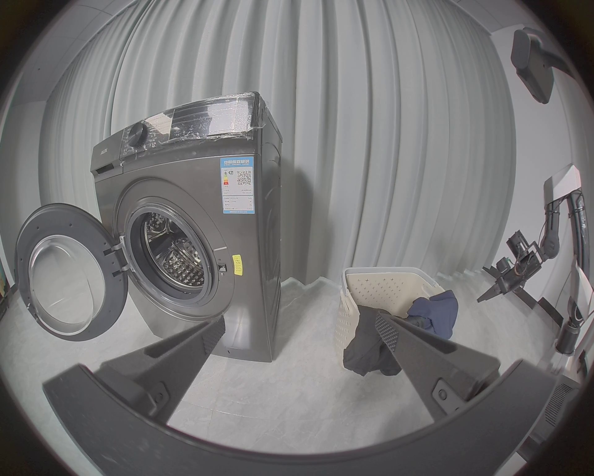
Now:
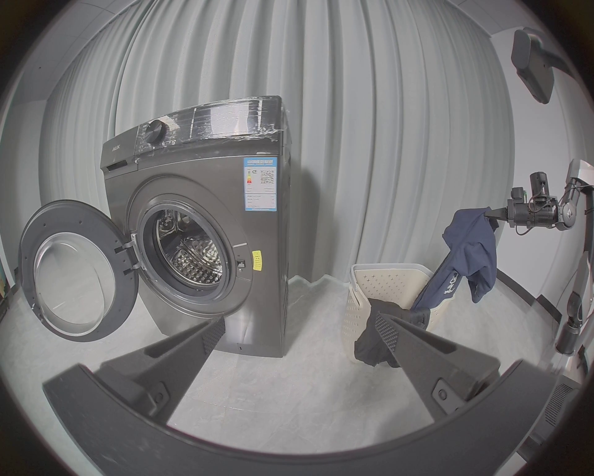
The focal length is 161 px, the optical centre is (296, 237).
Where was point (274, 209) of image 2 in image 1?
[252, 211]
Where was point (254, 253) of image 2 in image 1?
[234, 257]
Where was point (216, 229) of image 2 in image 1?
[197, 232]
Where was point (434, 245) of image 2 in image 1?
[433, 247]
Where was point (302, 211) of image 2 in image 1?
[296, 212]
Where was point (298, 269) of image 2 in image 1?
[292, 271]
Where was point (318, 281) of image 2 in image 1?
[313, 284]
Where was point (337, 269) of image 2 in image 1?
[332, 271]
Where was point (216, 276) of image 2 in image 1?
[203, 279]
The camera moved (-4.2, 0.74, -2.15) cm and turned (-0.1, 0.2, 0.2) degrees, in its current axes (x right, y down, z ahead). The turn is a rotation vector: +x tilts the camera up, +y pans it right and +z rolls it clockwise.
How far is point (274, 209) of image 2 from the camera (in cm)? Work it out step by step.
Same point in image 1: (252, 211)
Lens distortion: small
With the camera's turn undone = (252, 211) rotated by (0.1, -0.2, -0.2) degrees = (251, 211)
Disparity in x = 251 − 274 = -23 px
Pixels from centre = 251 − 296 = -45 px
Depth = (focal length × move right − pixels from centre × move ahead) / disparity = (161 × (-4.2) − (-45) × (-2.15)) / (-23) = (-676.2 − 96.75) / (-23) = -772.95 / (-23) = 33.6 cm
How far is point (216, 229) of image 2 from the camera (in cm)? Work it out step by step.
Same point in image 1: (197, 232)
Lens distortion: too large to triangulate
Estimated depth ≈ 35.9 cm
